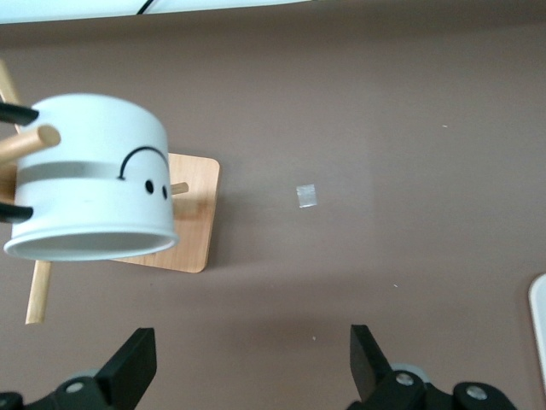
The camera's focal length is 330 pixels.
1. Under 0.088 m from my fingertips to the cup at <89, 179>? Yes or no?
No.
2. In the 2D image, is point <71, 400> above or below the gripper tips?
Below.
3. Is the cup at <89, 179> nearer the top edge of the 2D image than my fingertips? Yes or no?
Yes.
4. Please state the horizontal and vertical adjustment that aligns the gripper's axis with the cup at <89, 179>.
Left by 0.084 m, up by 0.076 m.
